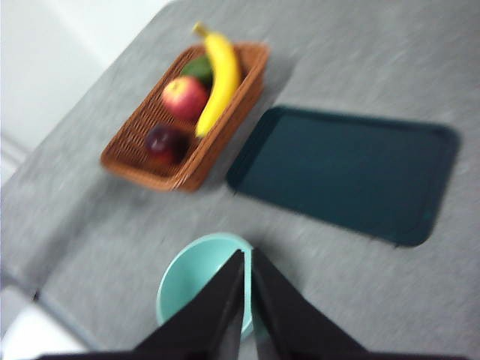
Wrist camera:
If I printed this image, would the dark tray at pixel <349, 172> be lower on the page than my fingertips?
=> no
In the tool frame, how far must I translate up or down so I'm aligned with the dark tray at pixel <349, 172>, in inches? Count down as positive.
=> 2.8
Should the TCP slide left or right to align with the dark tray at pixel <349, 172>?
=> right
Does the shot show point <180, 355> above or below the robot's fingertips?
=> below
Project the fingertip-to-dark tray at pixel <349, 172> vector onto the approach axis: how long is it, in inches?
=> 11.4
